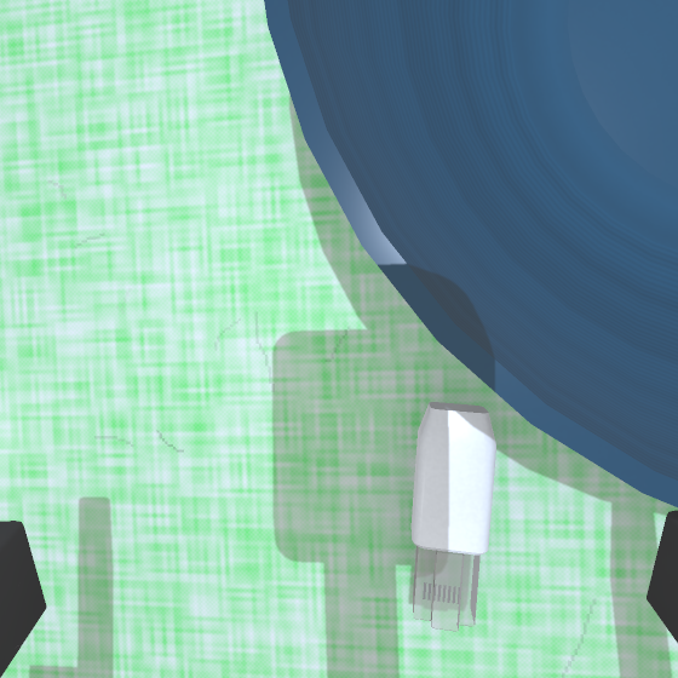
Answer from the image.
What's the approach-axis offset to the plug from the fingertips? Use a full sentence.
Answer: In the pointing direction, the distance still to close between the jaws and the plug is 8 millimetres.
What's the approach-axis offset to pixel (507, 170) from the fingertips? Use a full sentence.
Answer: In the pointing direction, the distance still to close between the jaws and pixel (507, 170) is 26 millimetres.
What's the approach-axis offset to pixel (185, 517) from the fingertips? Use a full sentence.
Answer: In the pointing direction, the distance still to close between the jaws and pixel (185, 517) is 23 millimetres.
